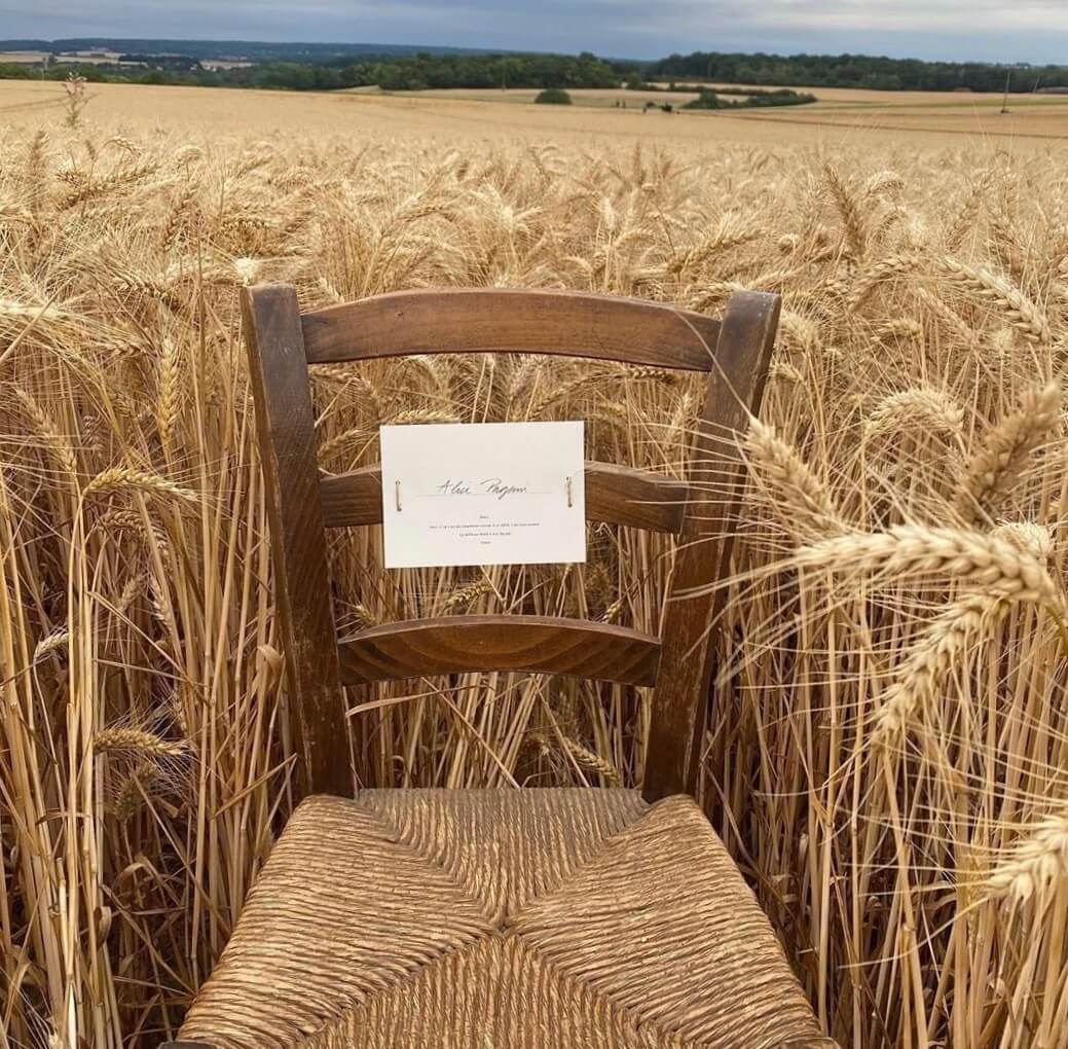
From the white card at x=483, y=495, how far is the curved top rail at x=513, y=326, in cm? 13.1 cm
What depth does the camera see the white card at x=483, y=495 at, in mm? 1185 mm
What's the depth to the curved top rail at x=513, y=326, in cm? 118.3 cm
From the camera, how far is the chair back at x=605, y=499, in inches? 47.3 in
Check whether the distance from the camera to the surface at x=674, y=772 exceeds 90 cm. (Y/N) Y
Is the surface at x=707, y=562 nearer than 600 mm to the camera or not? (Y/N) N
